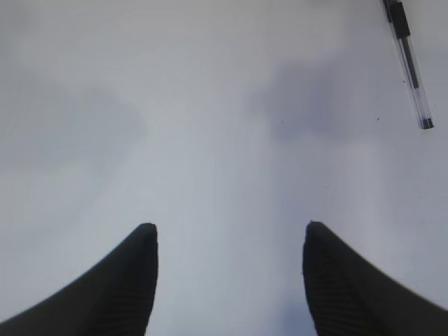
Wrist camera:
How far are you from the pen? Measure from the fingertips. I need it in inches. Roughly 11.1 inches.
